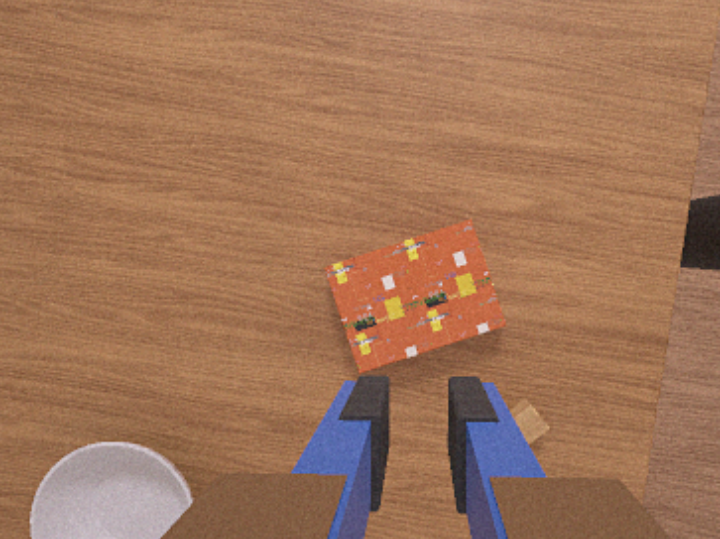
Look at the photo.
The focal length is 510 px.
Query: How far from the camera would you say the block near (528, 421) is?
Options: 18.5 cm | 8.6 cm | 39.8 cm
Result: 39.8 cm
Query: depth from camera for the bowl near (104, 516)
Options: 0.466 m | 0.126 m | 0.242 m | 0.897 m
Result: 0.466 m
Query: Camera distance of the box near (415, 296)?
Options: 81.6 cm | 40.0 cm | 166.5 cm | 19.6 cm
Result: 40.0 cm
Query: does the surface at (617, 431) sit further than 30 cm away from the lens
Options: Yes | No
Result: Yes
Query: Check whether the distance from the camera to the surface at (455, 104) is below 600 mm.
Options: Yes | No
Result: Yes
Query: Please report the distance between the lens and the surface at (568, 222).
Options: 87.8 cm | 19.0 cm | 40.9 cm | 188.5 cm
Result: 40.9 cm
